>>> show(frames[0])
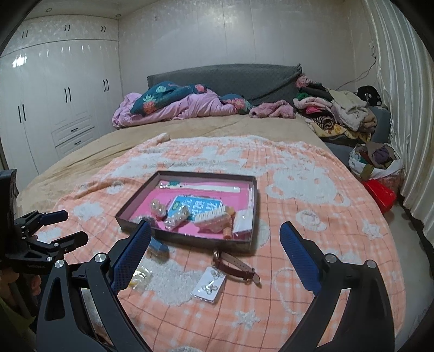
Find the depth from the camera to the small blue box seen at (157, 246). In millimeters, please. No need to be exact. approximately 273 mm
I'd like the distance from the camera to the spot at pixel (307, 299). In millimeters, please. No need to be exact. approximately 182 mm
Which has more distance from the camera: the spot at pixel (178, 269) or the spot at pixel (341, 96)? the spot at pixel (341, 96)
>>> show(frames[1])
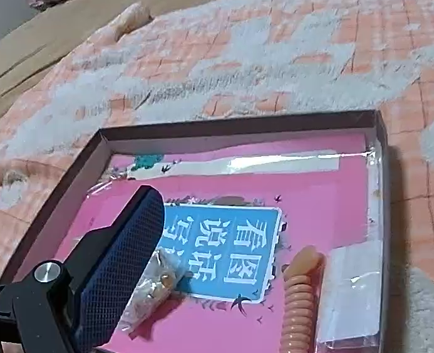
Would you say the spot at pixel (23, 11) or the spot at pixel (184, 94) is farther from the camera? the spot at pixel (23, 11)
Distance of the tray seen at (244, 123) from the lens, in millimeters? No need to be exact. approximately 354 mm
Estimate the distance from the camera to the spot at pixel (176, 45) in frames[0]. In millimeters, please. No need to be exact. approximately 1860 mm
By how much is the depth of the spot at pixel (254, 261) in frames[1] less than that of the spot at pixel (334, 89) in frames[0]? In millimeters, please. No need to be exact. 1273 mm
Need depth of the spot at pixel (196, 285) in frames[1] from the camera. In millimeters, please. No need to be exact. approximately 282 mm
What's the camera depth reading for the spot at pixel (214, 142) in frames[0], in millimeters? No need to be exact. approximately 825 mm
